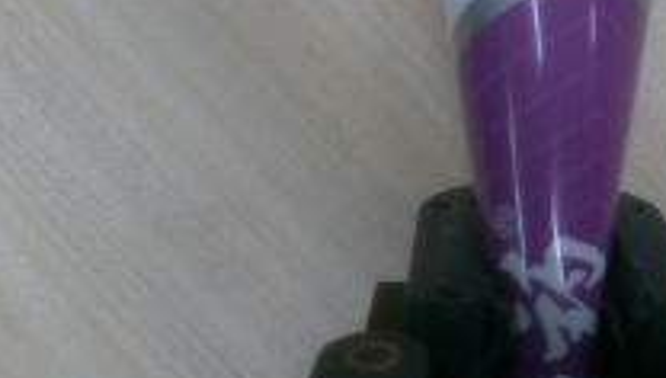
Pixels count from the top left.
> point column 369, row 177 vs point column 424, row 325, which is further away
Point column 369, row 177
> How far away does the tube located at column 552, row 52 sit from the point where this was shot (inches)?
~2.9 inches
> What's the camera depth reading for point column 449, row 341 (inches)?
~2.8 inches
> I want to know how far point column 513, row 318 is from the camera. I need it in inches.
~3.0 inches
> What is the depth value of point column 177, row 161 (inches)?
~4.9 inches
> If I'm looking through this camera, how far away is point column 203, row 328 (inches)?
~5.1 inches
